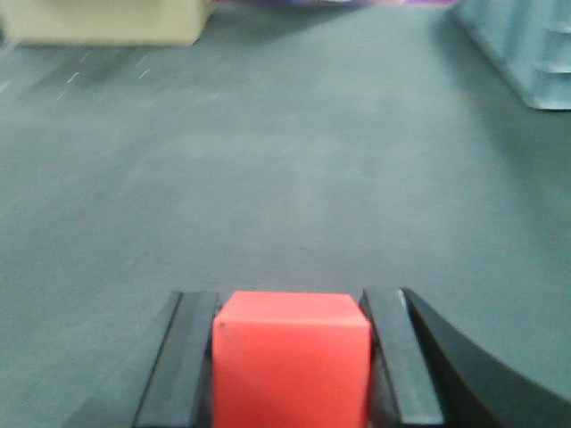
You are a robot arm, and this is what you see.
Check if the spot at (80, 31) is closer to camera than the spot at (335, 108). Nope.
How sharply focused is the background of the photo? It is blurry
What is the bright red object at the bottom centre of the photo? A red block
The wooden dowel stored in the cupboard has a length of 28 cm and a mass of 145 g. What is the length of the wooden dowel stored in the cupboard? 28 cm
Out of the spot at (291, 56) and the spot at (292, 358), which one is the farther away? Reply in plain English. The spot at (291, 56) is the more distant one.
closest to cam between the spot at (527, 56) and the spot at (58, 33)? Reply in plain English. The spot at (527, 56) is closer to the camera.
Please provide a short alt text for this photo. A red block sits between dark gripper fingers above a dark grey-green surface.
